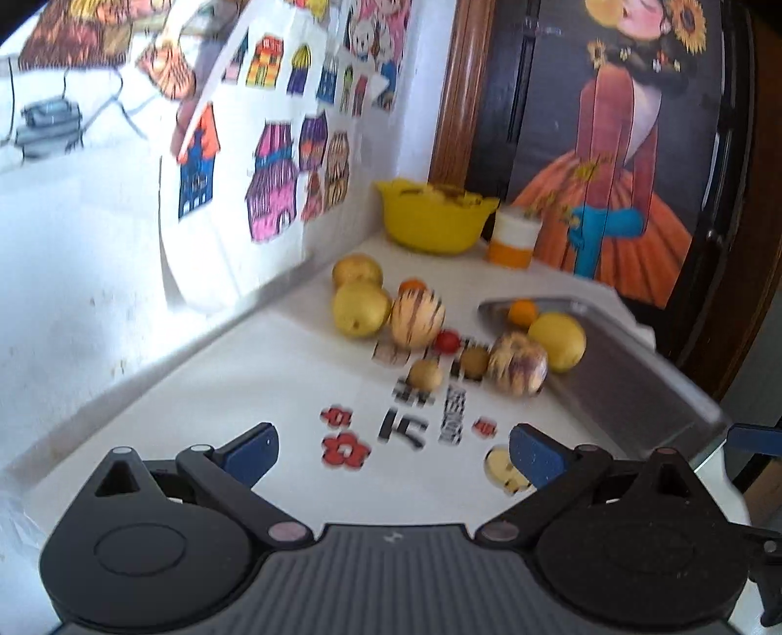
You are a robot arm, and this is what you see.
Pulled directly away from the camera, would the red tomato near (446, 342) lead the way ahead of the white-and-orange cup?

no

For someone standing behind the camera and facing the same way, is the lemon to their right or left of the striped melon?

right

If the robot was trying to centre the lemon, did its aim overshoot to the right?

no

If a printer prints this photo starting from its top edge, which of the red tomato near (446, 342) or the white-and-orange cup gets printed first?

the white-and-orange cup

If the camera fired its flash, would the red tomato near (446, 342) catch more of that light than the white-and-orange cup?

yes

Which half of the frame is the better place to drop a tool that must not touch the white-and-orange cup, left or right?

left

